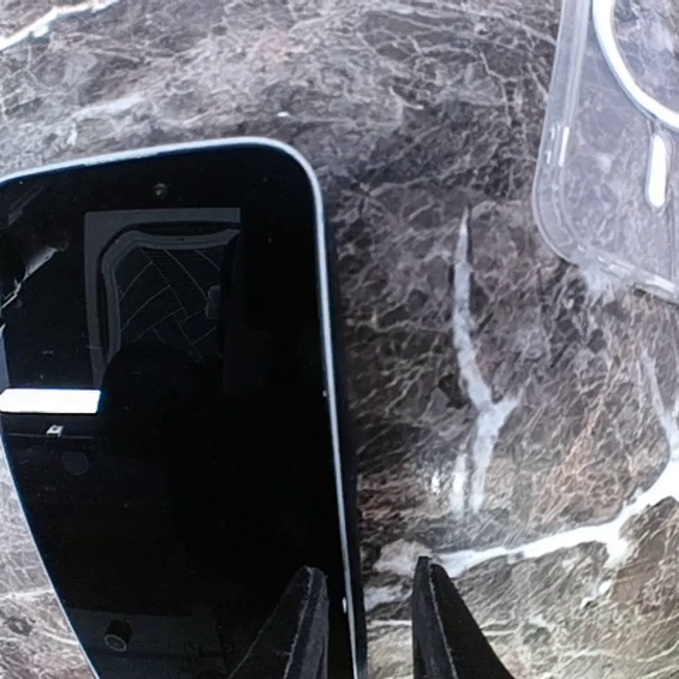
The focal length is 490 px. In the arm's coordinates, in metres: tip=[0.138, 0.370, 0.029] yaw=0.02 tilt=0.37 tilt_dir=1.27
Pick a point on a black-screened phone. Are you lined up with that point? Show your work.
Black-screened phone: pixel (156, 410)
Spot straight below the gripper: (362, 548)
Offset right in the picture ≈ -0.044 m
Offset up in the picture ≈ 0.037 m
Picture right, in the arm's axes = (cos(yaw), sin(yaw)) = (cos(0.02), sin(0.02)) = (1.000, 0.020)
Picture up, in the arm's axes = (-sin(yaw), cos(yaw)) = (-0.020, 1.000)
Move = offset right × picture right + offset up × picture up = -0.044 × (1.000, 0.020) + 0.037 × (-0.020, 1.000) = (-0.045, 0.036) m
Goal = tip + move = (0.138, 0.370) + (-0.045, 0.036) = (0.093, 0.406) m
Length of the move = √((-0.045)² + 0.036²) = 0.058 m
Lined up (within 0.02 m)? 0.058 ≥ 0.02, so no
